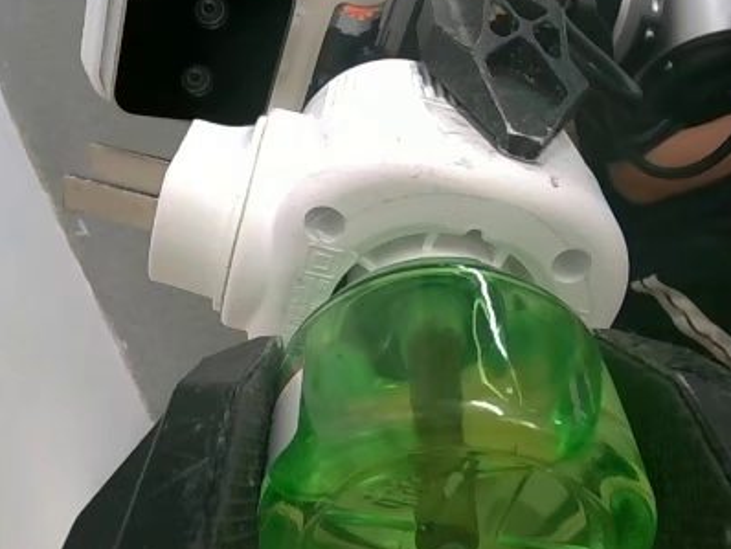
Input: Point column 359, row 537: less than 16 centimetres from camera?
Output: yes
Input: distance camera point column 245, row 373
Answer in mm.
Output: Its depth is about 82 millimetres.
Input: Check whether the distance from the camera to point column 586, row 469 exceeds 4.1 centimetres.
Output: yes
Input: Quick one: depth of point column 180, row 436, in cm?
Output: The camera is 7.0 centimetres from point column 180, row 436.
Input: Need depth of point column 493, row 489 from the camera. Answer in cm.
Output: Depth: 7.4 centimetres.
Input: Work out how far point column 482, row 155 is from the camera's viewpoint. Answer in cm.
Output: Somewhere near 10.1 centimetres.
